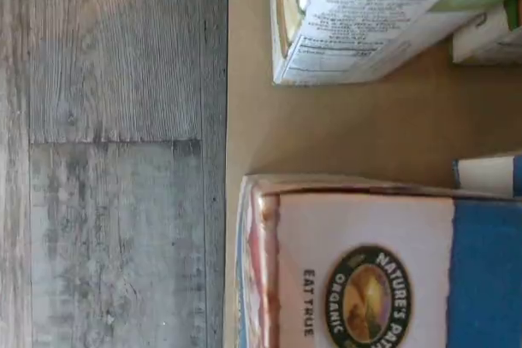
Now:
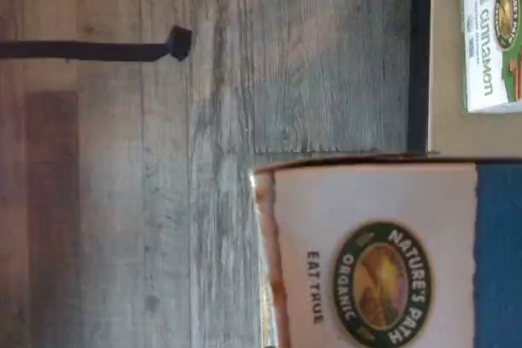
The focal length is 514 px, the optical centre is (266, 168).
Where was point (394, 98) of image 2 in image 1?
[220, 71]
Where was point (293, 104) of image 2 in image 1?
[82, 78]
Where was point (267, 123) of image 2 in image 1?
[47, 103]
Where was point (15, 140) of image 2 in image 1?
out of view
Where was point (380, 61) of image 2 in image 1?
[200, 21]
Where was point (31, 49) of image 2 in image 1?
out of view
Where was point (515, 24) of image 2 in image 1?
out of view
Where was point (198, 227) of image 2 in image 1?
out of view
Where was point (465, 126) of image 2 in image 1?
[274, 101]
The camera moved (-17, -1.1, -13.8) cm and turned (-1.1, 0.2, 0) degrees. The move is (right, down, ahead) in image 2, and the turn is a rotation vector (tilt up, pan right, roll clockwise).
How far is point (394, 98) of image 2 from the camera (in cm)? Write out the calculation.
In image 1: (220, 71)
Lens distortion: small
With the camera's turn undone = (220, 71) rotated by (1.1, -0.2, 0) degrees = (218, 61)
Parallax in x = 218 − 394 = -176 px
Pixels from centre = 218 − 266 = -48 px
Depth = (focal length × move right − pixels from centre × move ahead) / parallax = (514 × (-17) − (-48) × (-13.8)) / (-176) = (-8738 − 662.4) / (-176) = -9400.4 / (-176) = 53.4 cm
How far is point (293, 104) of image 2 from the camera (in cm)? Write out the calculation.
In image 1: (82, 78)
Lens distortion: small
With the camera's turn undone = (82, 78) rotated by (1.1, -0.2, 0) degrees = (79, 68)
Parallax in x = 79 − 293 = -214 px
Pixels from centre = 79 − 266 = -187 px
Depth = (focal length × move right − pixels from centre × move ahead) / parallax = (514 × (-17) − (-187) × (-13.8)) / (-214) = (-8738 − 2580.6) / (-214) = -11318.6 / (-214) = 52.9 cm
